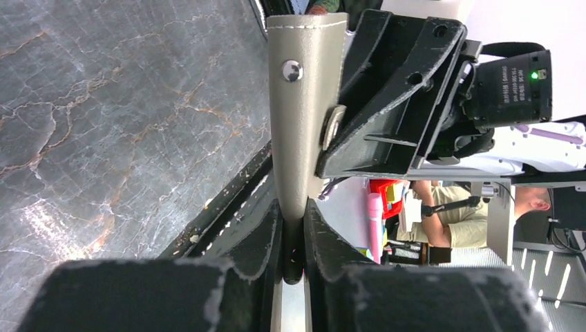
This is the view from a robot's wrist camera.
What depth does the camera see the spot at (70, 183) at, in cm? 19.0
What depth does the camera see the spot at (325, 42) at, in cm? 10.0
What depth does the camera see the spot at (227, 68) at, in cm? 32.5
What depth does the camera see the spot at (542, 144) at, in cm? 36.6
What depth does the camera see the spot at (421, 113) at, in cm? 18.7
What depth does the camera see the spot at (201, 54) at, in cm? 29.0
